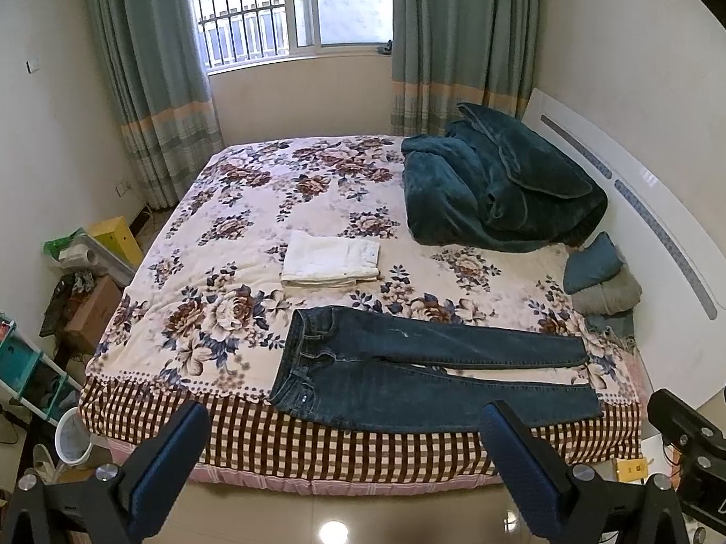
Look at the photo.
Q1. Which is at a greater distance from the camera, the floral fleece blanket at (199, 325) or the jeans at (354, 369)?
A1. floral fleece blanket

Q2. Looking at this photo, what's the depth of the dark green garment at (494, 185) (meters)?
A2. 0.886

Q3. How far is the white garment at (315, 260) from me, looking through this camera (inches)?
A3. 37.8

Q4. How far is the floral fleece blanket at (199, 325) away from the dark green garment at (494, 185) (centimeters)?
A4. 97.8

